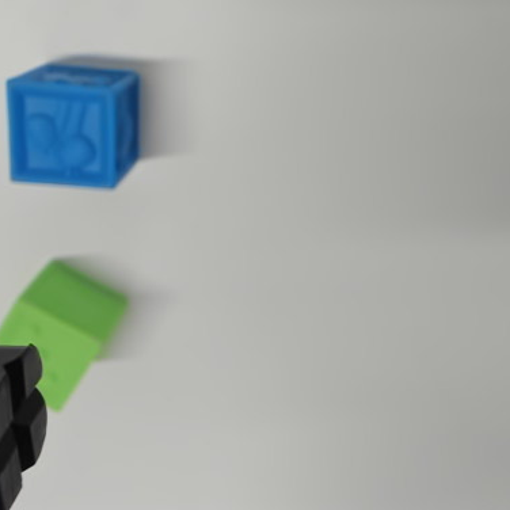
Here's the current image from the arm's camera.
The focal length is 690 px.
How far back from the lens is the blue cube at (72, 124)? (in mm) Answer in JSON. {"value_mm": 356}
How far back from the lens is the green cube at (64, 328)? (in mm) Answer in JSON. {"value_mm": 389}
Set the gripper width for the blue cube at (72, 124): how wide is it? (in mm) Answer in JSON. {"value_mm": 69}
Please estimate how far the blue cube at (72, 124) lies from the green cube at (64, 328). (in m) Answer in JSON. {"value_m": 0.118}
